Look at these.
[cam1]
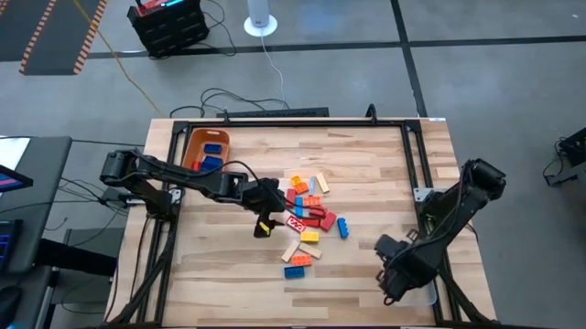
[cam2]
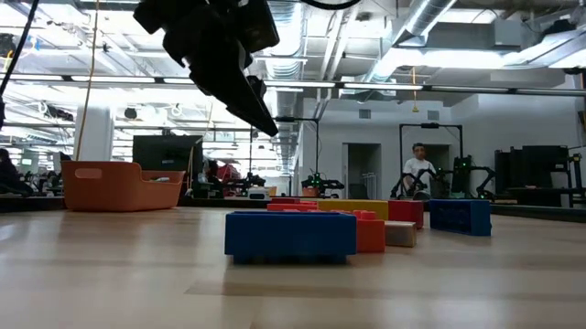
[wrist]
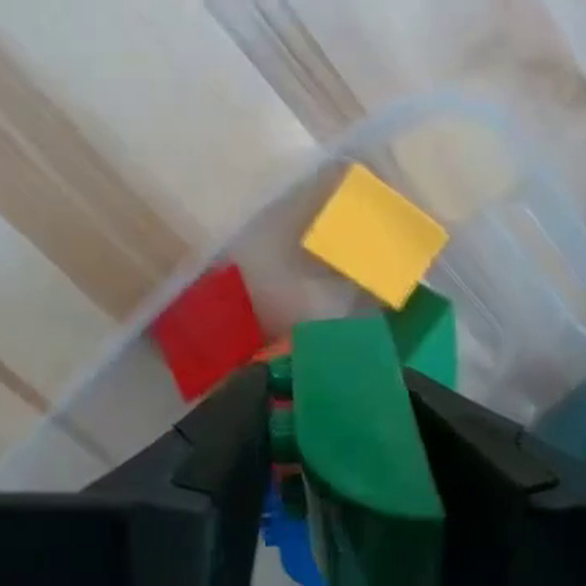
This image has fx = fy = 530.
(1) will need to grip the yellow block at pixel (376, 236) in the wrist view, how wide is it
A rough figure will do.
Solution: 4 cm
